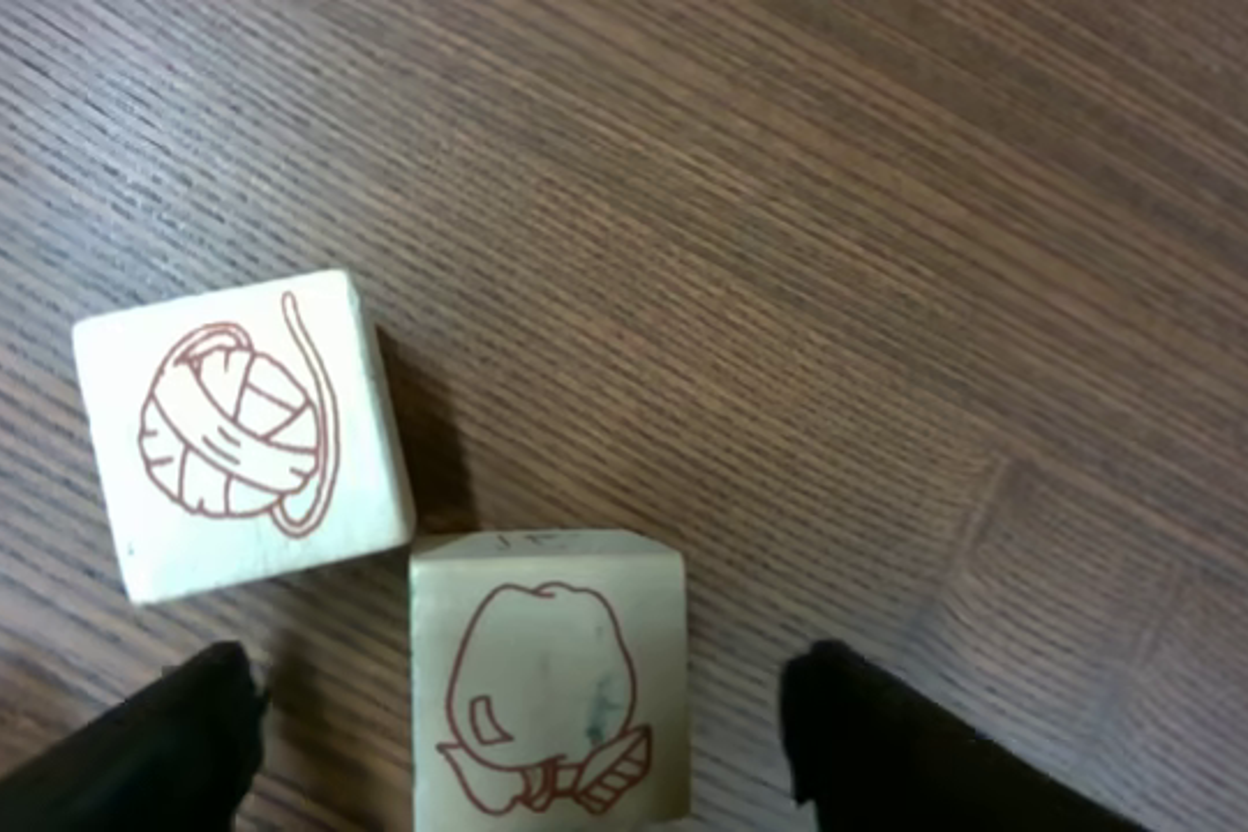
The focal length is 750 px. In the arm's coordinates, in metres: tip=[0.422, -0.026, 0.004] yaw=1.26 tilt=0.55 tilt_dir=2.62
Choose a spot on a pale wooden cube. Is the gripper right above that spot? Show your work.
Pale wooden cube: at (548, 608)
Where the gripper would land: (525, 682)
Error right in the image ≈ 0.000 m
Error up in the image ≈ 0.013 m
Image right, in the arm's axes = (cos(yaw), sin(yaw)) = (cos(1.26), sin(1.26)) = (0.306, 0.952)
Image up, in the arm's axes = (-sin(yaw), cos(yaw)) = (-0.952, 0.306)
Move = error right * image right + error up * image up = 0.000 * (0.306, 0.952) + 0.013 * (-0.952, 0.306) = (-0.012, 0.004) m
New position = tip + move = (0.422, -0.026) + (-0.012, 0.004) = (0.410, -0.022) m
Distance to move = sqrt((-0.012)^2 + 0.004^2) = 0.013 m
Lined up (within 0.02 m)? 0.013 < 0.02, so yes
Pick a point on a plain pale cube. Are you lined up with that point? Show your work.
Plain pale cube: at (232, 377)
Where the gripper would land: (525, 682)
Error right in the image ≈ -0.034 m
Error up in the image ≈ 0.036 m
Image right, in the arm's axes = (cos(yaw), sin(yaw)) = (cos(1.26), sin(1.26)) = (0.306, 0.952)
Image up, in the arm's axes = (-sin(yaw), cos(yaw)) = (-0.952, 0.306)
Move = error right * image right + error up * image up = -0.034 * (0.306, 0.952) + 0.036 * (-0.952, 0.306) = (-0.045, -0.021) m
New position = tip + move = (0.422, -0.026) + (-0.045, -0.021) = (0.377, -0.047) m
Distance to move = sqrt((-0.045)^2 + (-0.021)^2) = 0.050 m
Lined up (within 0.02 m)? 0.050 >= 0.02, so no
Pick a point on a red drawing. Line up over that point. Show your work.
Red drawing: at (241, 431)
Where the gripper would land: (525, 682)
Error right in the image ≈ -0.033 m
Error up in the image ≈ 0.030 m
Image right, in the arm's axes = (cos(yaw), sin(yaw)) = (cos(1.26), sin(1.26)) = (0.306, 0.952)
Image up, in the arm's axes = (-sin(yaw), cos(yaw)) = (-0.952, 0.306)
Move = error right * image right + error up * image up = -0.033 * (0.306, 0.952) + 0.030 * (-0.952, 0.306) = (-0.039, -0.022) m
New position = tip + move = (0.422, -0.026) + (-0.039, -0.022) = (0.383, -0.048) m
Distance to move = sqrt((-0.039)^2 + (-0.022)^2) = 0.045 m
Lined up to begin with (within 0.02 m)? 0.045 >= 0.02, so no
